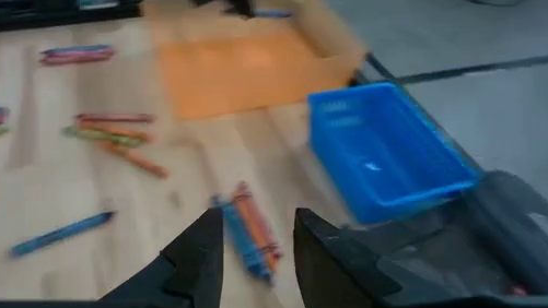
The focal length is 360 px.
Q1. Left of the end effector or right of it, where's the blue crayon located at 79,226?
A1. Left.

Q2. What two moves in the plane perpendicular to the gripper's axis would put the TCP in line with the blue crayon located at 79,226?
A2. Left by 5.9in, down by 4.3in.

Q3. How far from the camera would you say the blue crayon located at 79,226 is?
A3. 12.8in.

